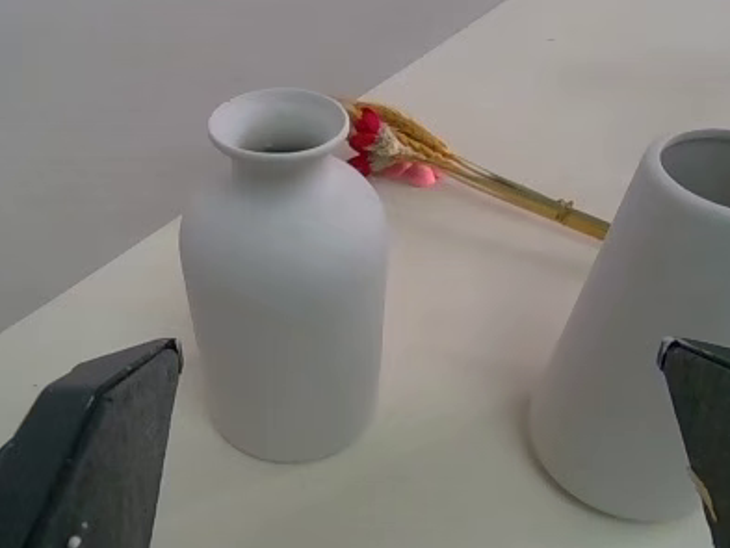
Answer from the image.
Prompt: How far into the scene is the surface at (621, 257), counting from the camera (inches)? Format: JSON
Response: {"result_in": 9.3}

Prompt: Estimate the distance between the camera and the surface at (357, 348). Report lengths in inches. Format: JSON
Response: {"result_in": 10.7}

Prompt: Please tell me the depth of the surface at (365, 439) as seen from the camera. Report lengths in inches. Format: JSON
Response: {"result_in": 12.1}

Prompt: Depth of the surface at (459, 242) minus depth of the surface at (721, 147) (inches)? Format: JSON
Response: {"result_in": 6.4}

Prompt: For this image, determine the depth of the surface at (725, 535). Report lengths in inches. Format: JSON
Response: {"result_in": 3.4}

